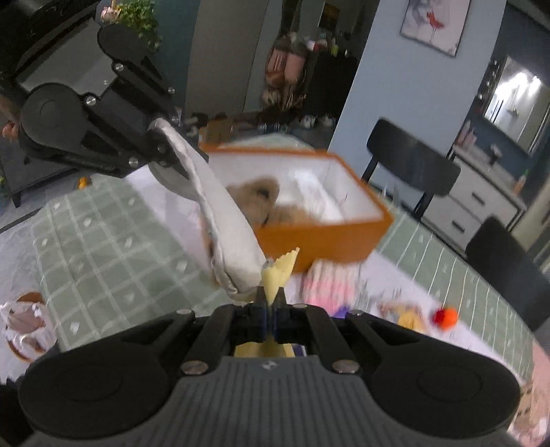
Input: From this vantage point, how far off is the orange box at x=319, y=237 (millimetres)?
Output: 358
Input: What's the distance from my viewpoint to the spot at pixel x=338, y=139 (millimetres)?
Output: 2063
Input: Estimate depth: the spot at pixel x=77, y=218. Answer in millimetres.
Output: 385
